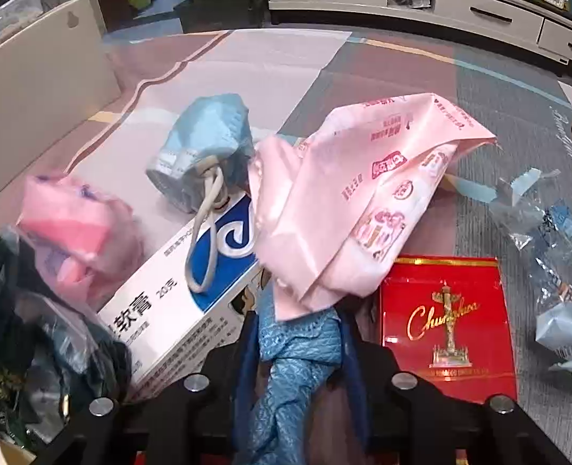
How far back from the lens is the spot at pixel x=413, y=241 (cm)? Close to 15.7 centimeters.
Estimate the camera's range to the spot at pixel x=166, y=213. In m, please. That's 0.180 meters.
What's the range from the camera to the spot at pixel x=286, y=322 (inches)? I'd estimate 4.3 inches.
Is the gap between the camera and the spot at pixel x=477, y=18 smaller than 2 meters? yes
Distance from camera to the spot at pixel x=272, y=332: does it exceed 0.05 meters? yes
